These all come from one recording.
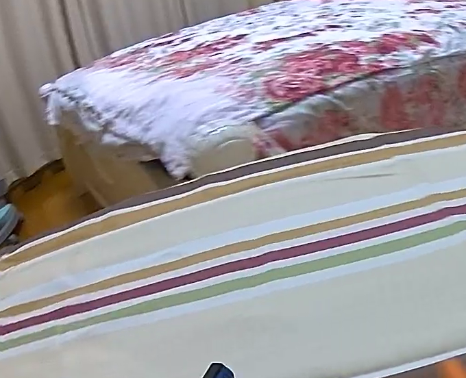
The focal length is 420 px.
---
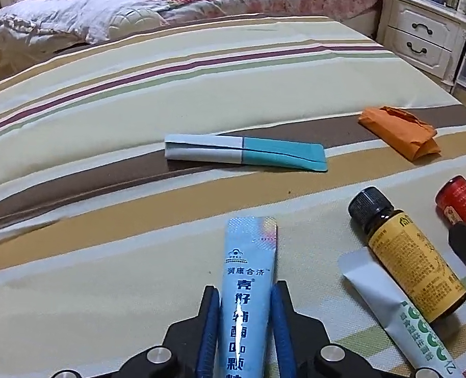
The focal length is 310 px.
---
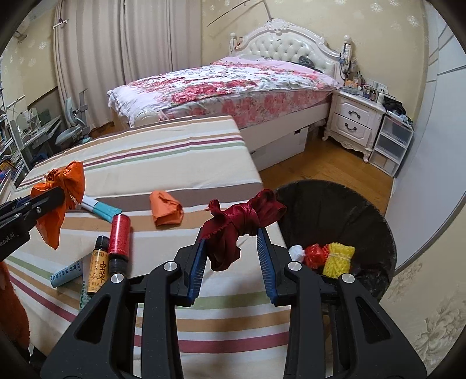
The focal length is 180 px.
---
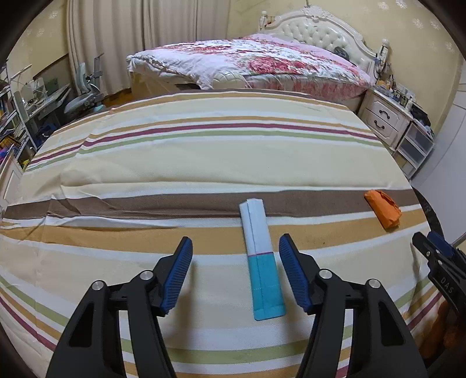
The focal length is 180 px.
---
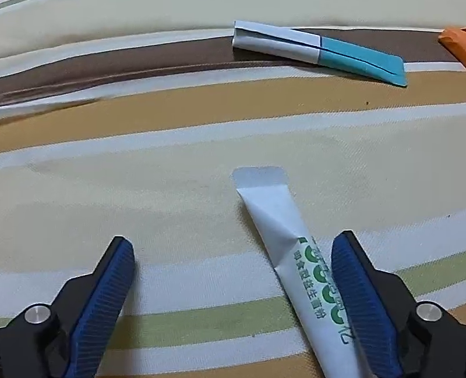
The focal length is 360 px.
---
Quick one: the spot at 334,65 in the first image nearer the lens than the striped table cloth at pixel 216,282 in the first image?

no

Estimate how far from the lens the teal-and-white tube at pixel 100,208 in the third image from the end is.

about 19.9 centimetres

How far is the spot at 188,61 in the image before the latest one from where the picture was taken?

about 50.4 centimetres

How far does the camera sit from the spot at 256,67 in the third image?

about 156.9 centimetres

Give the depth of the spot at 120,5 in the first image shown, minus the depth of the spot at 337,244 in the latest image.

249.6 centimetres

